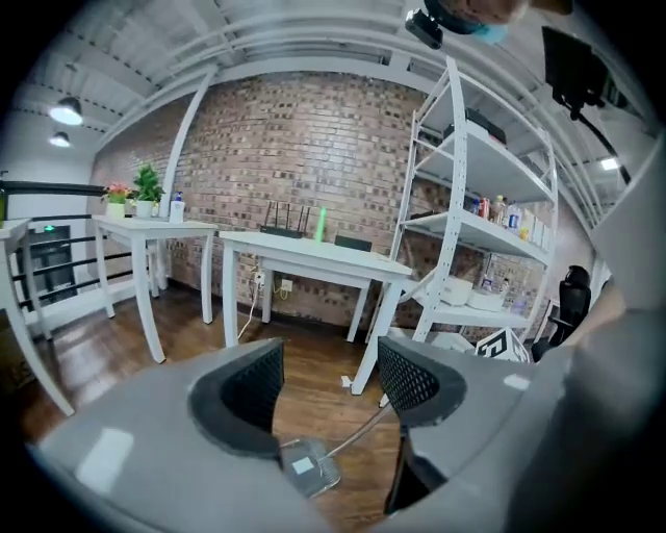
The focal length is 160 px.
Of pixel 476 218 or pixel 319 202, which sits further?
pixel 319 202

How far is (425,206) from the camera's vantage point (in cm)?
108.5

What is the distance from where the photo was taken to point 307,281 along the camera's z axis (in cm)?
121.0

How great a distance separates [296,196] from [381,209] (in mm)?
644

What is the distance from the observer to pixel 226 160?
1063 mm

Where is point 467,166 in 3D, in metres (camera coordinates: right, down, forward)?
(0.805, -0.586, 0.681)

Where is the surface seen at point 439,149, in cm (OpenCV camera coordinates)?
(58.8, -63.4, 65.9)

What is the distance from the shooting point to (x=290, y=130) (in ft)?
3.330

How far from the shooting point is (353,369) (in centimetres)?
92.6

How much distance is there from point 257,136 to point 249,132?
0.356 ft

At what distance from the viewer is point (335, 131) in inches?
39.78

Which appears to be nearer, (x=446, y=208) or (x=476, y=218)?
(x=476, y=218)

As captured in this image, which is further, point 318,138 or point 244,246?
point 318,138

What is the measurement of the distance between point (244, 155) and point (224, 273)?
41.95 inches

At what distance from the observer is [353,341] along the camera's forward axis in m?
1.223

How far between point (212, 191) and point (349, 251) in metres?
1.309

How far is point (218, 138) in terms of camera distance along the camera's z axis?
102.2cm

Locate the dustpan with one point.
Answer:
[309,464]
